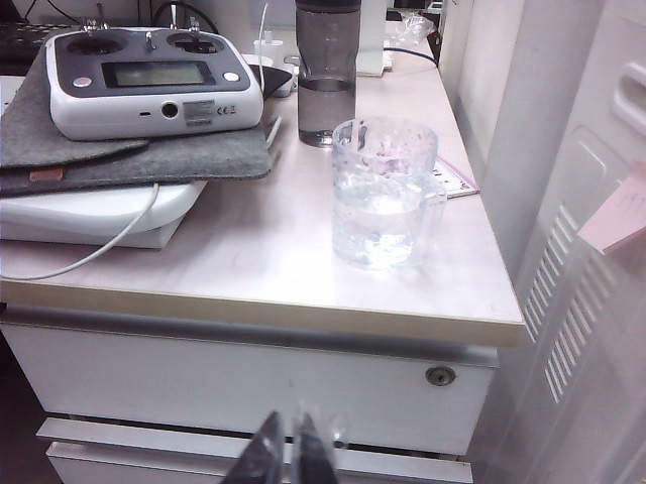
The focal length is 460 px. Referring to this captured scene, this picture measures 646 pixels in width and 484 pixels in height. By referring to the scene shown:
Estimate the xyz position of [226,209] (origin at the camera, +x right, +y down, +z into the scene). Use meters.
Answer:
(-0.100, -0.032, 0.435)

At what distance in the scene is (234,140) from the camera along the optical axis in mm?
392

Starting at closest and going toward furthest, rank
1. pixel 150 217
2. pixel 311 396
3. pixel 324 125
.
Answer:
1. pixel 150 217
2. pixel 311 396
3. pixel 324 125

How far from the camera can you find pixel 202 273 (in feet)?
1.171

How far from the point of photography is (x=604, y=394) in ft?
1.333

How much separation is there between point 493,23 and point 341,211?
0.421 m

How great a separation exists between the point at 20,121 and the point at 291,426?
1.181 feet

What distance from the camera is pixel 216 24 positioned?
79.5 centimetres

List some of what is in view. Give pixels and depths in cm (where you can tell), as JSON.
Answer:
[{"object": "grey remote controller", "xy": [151, 82], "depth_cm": 38.3}, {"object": "smoky-grey bottle", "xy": [326, 72], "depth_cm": 51.6}, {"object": "clear plastic mug", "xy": [385, 193]}]

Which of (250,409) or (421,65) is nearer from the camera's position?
(250,409)

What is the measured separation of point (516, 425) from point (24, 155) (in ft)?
2.073

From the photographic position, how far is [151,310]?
348 mm

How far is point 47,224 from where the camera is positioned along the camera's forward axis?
0.326 metres

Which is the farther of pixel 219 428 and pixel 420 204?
pixel 219 428

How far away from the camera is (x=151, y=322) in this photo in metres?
0.379

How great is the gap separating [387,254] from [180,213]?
0.527 ft

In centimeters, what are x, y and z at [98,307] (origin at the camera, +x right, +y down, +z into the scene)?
(-17.8, 4.9, 35.1)

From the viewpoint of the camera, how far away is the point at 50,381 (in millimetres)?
433
